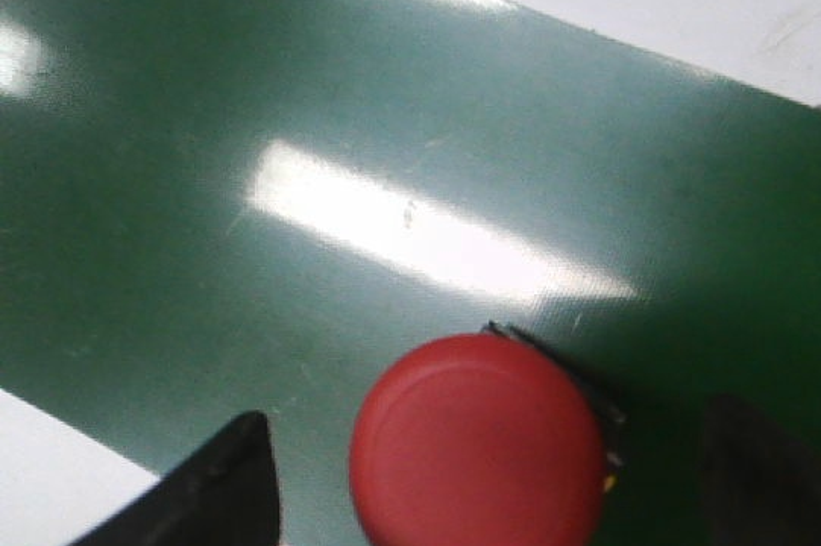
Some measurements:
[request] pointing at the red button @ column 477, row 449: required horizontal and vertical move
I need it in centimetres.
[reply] Roughly 0.4cm to the left and 0.2cm up.
